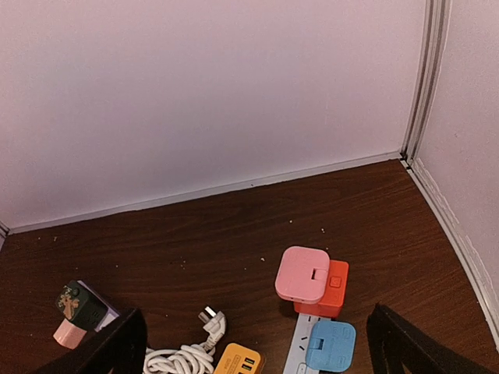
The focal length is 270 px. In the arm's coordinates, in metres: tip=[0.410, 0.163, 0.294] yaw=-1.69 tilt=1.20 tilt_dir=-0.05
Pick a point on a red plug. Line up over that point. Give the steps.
Red plug: at (335, 289)
Where the gripper would land: (295, 372)
Offset right in the image: about 0.057 m
Offset up in the image: about 0.085 m
Image right, in the arm's axes = (cos(yaw), sin(yaw)) = (cos(-1.69), sin(-1.69)) = (-0.119, -0.993)
Image up, in the arm's axes = (-sin(yaw), cos(yaw)) = (0.993, -0.119)
Move = offset right * image right + offset up * image up = 0.057 * (-0.119, -0.993) + 0.085 * (0.993, -0.119) = (0.078, -0.067) m
Goal = tip + move = (0.410, 0.163) + (0.078, -0.067) = (0.488, 0.096) m
Length of the move = sqrt(0.078^2 + (-0.067)^2) = 0.103 m
Lined up already (within 0.02 m)? 0.103 >= 0.02, so no
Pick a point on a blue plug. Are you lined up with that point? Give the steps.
Blue plug: at (330, 344)
Where the gripper would land: (295, 372)
Offset right in the image: about 0.047 m
Offset up in the image: about 0.028 m
Image right, in the arm's axes = (cos(yaw), sin(yaw)) = (cos(-1.69), sin(-1.69)) = (-0.119, -0.993)
Image up, in the arm's axes = (-sin(yaw), cos(yaw)) = (0.993, -0.119)
Move = offset right * image right + offset up * image up = 0.047 * (-0.119, -0.993) + 0.028 * (0.993, -0.119) = (0.022, -0.050) m
Goal = tip + move = (0.410, 0.163) + (0.022, -0.050) = (0.432, 0.113) m
Length of the move = sqrt(0.022^2 + (-0.050)^2) = 0.055 m
Lined up (within 0.02 m)? 0.055 >= 0.02, so no
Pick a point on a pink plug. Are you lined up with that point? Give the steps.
Pink plug: at (302, 273)
Where the gripper would land: (295, 372)
Offset right in the image: about 0.020 m
Offset up in the image: about 0.104 m
Image right, in the arm's axes = (cos(yaw), sin(yaw)) = (cos(-1.69), sin(-1.69)) = (-0.119, -0.993)
Image up, in the arm's axes = (-sin(yaw), cos(yaw)) = (0.993, -0.119)
Move = offset right * image right + offset up * image up = 0.020 * (-0.119, -0.993) + 0.104 * (0.993, -0.119) = (0.101, -0.032) m
Goal = tip + move = (0.410, 0.163) + (0.101, -0.032) = (0.511, 0.131) m
Length of the move = sqrt(0.101^2 + (-0.032)^2) = 0.106 m
Lined up (within 0.02 m)? 0.106 >= 0.02, so no
